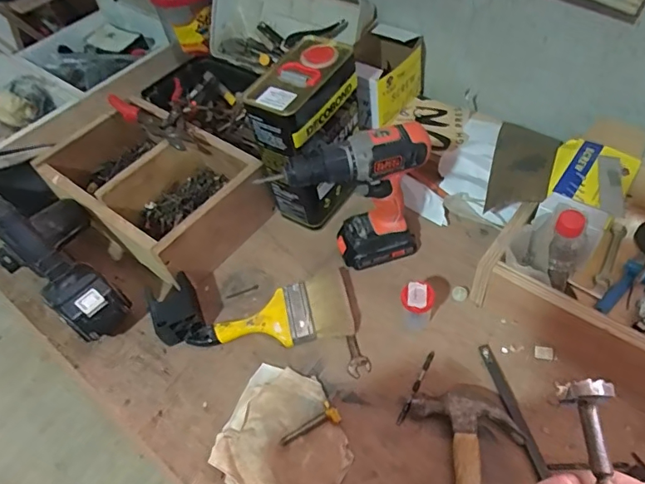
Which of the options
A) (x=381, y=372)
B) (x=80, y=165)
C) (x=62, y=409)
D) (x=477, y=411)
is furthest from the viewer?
(x=62, y=409)

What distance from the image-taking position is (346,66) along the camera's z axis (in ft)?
2.233

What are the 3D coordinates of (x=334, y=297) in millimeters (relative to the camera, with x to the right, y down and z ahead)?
(18, 80, 703)

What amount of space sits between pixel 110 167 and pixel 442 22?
646mm

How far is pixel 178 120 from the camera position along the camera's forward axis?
0.821 m

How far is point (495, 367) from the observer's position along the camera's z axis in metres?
0.627

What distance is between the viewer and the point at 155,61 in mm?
1180

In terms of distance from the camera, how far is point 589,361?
608mm

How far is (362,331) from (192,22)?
2.618 feet

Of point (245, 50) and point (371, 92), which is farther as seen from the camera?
point (245, 50)

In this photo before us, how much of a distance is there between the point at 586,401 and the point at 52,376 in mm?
1790

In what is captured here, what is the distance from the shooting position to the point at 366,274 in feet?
2.433

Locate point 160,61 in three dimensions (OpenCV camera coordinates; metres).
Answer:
(-0.382, -0.429, 1.180)

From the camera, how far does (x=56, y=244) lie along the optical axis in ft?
2.526

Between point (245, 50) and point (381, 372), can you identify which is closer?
point (381, 372)

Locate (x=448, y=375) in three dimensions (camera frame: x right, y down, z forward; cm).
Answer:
(16.6, 17.5, 62.6)

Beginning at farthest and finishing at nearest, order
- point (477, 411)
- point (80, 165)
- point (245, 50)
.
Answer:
point (245, 50) > point (80, 165) > point (477, 411)

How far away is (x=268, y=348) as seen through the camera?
68.7 centimetres

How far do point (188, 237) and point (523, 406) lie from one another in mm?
502

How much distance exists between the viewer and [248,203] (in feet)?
2.507

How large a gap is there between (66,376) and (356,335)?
4.518 ft

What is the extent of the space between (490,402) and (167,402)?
0.420m

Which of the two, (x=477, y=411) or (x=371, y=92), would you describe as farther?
(x=371, y=92)
